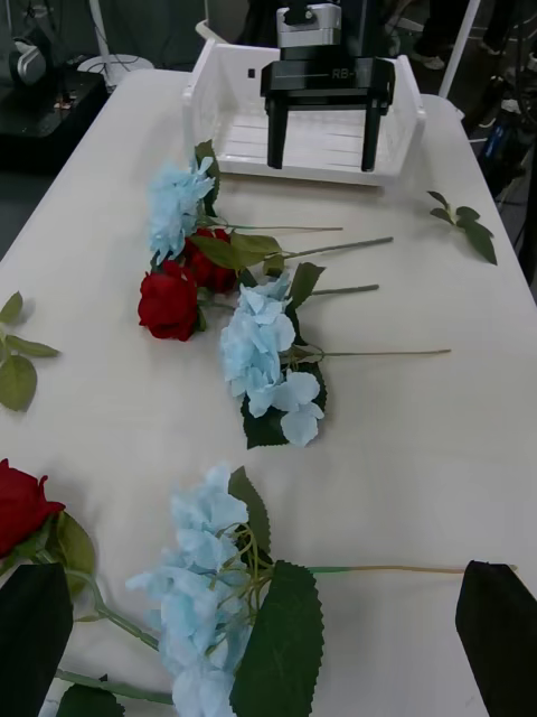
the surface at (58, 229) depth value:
62.4 centimetres
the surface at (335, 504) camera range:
41.1 centimetres
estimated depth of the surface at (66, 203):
66.2 centimetres
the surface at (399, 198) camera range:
71.6 centimetres
